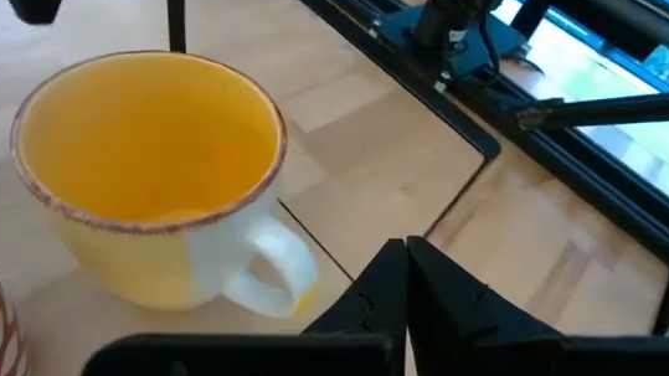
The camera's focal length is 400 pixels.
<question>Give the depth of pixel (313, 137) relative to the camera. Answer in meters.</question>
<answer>0.372 meters.</answer>
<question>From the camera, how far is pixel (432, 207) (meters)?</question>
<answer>0.352 meters.</answer>
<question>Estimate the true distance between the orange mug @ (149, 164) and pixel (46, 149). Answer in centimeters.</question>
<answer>4.9 centimeters.</answer>
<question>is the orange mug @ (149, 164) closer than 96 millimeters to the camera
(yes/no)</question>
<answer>No.</answer>
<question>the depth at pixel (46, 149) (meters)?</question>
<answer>0.153 meters.</answer>
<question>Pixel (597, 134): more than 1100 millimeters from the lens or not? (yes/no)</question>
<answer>No.</answer>
